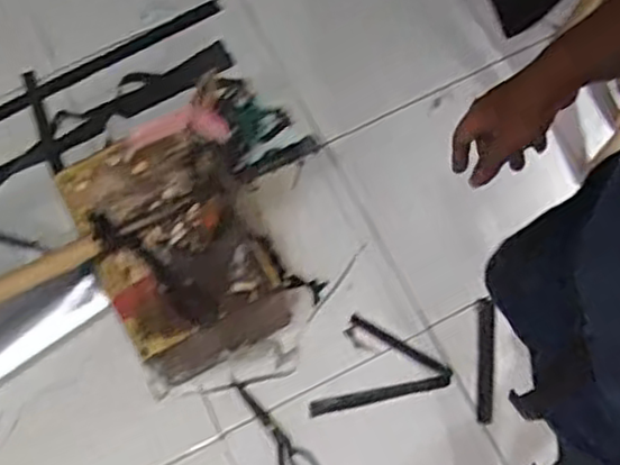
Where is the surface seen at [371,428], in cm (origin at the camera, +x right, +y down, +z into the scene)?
(10.2, 32.6, 129.4)

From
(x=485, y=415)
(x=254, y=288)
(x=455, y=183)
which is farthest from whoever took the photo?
(x=455, y=183)

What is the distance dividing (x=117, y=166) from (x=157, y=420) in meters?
0.436

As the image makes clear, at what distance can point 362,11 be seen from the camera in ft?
5.343

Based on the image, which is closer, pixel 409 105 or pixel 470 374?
pixel 470 374

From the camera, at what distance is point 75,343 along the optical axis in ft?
4.421

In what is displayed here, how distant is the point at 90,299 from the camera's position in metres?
1.353

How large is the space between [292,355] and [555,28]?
820 millimetres

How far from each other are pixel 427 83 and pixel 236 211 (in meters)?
0.630

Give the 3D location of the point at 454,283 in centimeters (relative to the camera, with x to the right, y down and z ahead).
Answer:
(25.7, 9.1, 138.7)

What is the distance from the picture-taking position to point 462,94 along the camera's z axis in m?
1.514

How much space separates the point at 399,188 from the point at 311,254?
0.210 metres

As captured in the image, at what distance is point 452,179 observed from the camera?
1.438 m

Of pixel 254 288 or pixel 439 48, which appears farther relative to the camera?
pixel 439 48

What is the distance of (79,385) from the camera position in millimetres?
1342

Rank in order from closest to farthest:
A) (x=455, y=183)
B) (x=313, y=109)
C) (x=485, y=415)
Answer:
(x=485, y=415) < (x=455, y=183) < (x=313, y=109)

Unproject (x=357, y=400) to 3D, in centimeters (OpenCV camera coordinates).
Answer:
(8.1, 28.4, 131.5)

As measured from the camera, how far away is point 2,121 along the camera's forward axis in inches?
59.14

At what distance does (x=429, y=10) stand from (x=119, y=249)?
0.866 meters

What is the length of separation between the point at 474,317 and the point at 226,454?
485mm

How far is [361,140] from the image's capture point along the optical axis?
1.470 metres

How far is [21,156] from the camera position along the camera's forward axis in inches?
58.23
